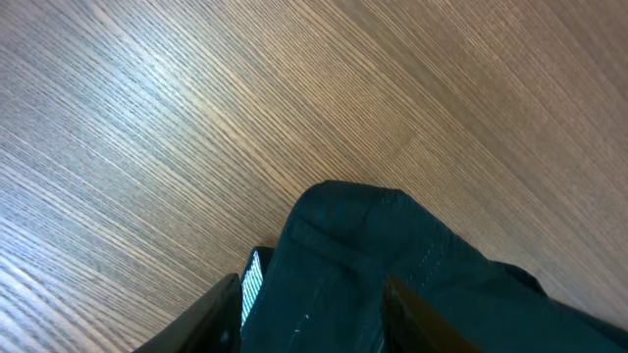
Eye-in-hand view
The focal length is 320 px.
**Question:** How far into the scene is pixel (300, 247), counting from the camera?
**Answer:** Roughly 20.8 cm.

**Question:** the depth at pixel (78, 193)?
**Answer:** Roughly 17.4 cm.

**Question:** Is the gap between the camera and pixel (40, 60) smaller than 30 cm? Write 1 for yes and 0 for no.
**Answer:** 1

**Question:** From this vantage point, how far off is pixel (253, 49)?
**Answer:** Roughly 20.1 cm.

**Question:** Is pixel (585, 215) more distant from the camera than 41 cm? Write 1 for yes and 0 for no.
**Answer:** 0

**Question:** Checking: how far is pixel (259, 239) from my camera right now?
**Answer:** Roughly 20.2 cm.

